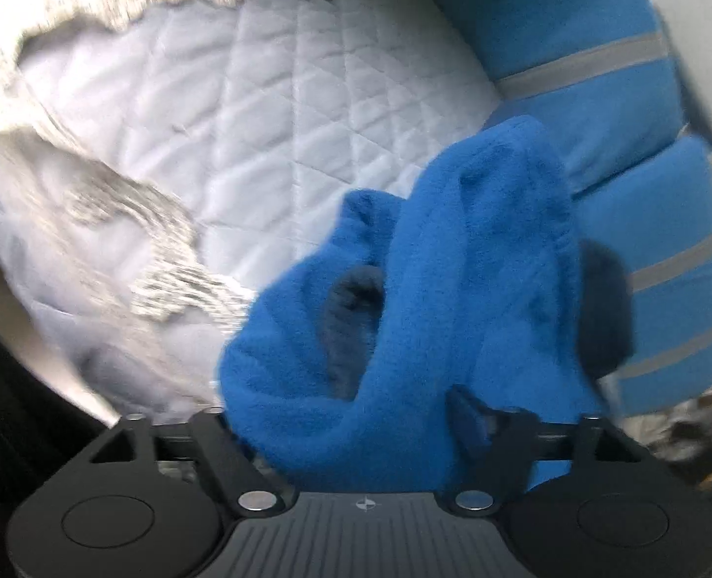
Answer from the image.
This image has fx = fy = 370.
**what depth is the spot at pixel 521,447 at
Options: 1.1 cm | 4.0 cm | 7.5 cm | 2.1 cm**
7.5 cm

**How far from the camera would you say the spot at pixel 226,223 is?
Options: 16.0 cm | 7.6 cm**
16.0 cm

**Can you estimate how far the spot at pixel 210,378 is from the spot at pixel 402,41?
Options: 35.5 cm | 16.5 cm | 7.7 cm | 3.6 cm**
35.5 cm

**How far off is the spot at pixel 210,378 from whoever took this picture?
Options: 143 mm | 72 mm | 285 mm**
143 mm

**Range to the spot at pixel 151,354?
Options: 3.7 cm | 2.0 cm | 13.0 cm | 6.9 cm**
13.0 cm

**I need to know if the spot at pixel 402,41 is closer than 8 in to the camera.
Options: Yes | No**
No

